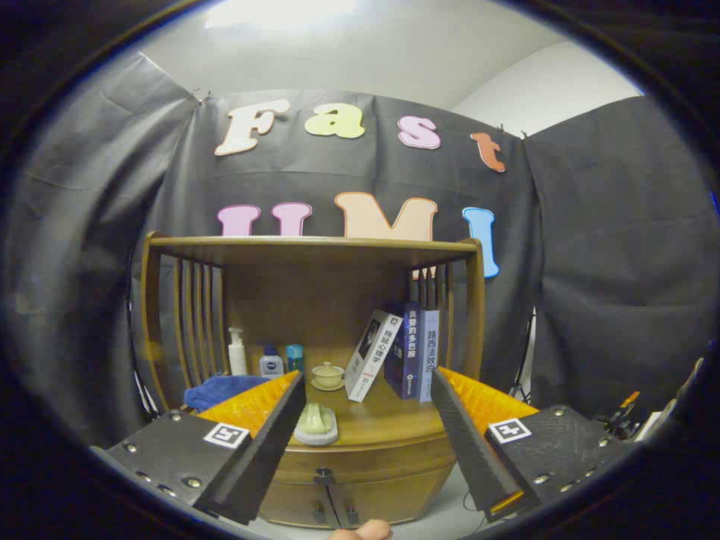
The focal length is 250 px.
3D distance between the spot at pixel <188, 360> and the lidded cup at <328, 375>:
33 cm.
pump bottle position in the image:
<237, 352>
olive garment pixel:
Not in frame.
